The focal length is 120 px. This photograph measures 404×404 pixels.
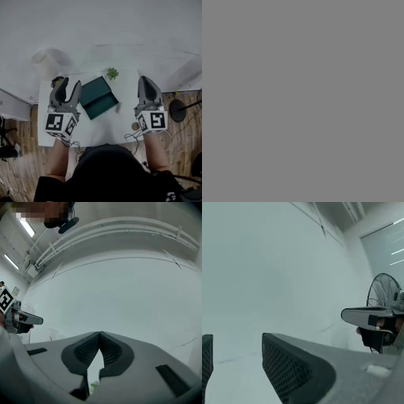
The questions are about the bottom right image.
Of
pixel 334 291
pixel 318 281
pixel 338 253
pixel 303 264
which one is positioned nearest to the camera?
pixel 303 264

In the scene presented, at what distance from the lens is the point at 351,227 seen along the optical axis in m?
2.411

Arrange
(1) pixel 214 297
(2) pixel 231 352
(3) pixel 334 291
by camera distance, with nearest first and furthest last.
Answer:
(1) pixel 214 297, (2) pixel 231 352, (3) pixel 334 291

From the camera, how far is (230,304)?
40.0 cm

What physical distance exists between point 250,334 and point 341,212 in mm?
2975

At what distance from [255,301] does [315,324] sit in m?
0.494

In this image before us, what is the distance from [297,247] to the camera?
850 millimetres

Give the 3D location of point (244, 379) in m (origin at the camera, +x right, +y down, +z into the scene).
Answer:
(-0.189, 0.308, 0.427)

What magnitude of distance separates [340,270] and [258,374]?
1446 mm

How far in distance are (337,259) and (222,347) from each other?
1566 millimetres

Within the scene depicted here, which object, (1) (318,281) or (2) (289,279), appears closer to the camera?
(2) (289,279)

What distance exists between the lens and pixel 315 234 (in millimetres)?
1224

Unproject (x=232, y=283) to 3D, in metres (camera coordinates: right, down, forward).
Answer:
(-0.257, -0.067, 0.410)

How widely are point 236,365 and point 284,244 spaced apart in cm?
69.8

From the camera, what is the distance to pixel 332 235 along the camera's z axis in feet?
5.639

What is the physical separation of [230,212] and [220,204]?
73 millimetres

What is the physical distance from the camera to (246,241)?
1.586ft

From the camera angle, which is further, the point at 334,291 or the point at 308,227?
the point at 334,291

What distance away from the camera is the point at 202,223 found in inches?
11.76

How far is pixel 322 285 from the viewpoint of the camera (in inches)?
41.90

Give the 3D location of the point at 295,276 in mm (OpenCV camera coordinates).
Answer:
(-39, -156, 768)

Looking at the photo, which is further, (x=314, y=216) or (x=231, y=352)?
(x=314, y=216)

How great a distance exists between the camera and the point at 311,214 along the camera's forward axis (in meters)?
1.293
